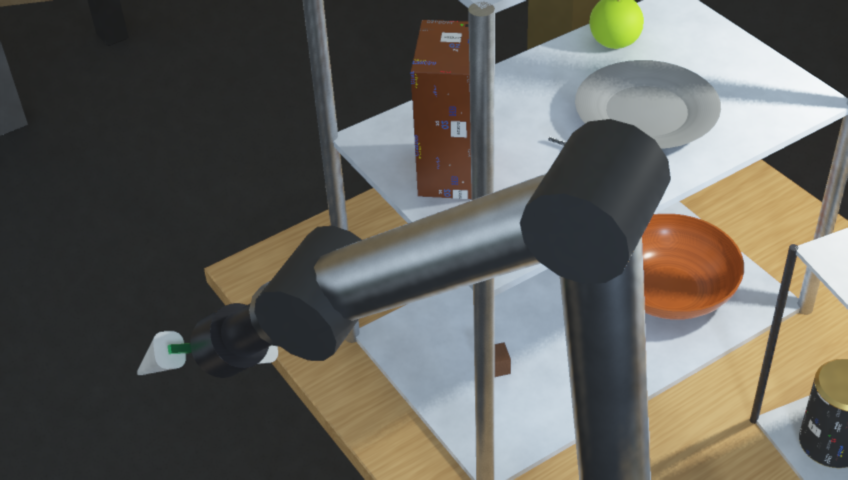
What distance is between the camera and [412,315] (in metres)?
1.601

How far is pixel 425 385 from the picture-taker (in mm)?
1517

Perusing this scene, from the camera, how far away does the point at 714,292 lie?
159.5cm

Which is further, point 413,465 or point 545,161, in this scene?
point 413,465

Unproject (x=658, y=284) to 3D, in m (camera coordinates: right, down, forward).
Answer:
(0.303, 0.057, 1.618)

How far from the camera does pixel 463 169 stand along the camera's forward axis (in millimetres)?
1253

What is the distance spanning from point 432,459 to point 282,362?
24.1 cm

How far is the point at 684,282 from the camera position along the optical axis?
1.619 m

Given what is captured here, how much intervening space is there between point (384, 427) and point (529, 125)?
40.1 cm

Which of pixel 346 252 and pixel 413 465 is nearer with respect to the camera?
pixel 346 252

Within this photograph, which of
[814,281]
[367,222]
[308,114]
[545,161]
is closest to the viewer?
[545,161]

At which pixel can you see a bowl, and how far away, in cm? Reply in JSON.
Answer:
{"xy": [688, 267], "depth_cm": 163.6}

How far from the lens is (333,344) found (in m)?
0.988

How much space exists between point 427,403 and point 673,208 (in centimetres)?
47.4

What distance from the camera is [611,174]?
0.799m

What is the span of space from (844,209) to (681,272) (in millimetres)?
1471

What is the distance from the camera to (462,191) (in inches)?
50.14

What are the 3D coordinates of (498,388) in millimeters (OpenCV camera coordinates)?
(90, 179, 1510)
